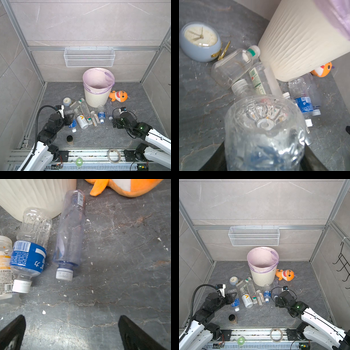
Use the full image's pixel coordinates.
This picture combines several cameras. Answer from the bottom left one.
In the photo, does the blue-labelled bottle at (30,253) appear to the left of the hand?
Yes

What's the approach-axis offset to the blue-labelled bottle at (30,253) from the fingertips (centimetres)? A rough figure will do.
Around 10 centimetres

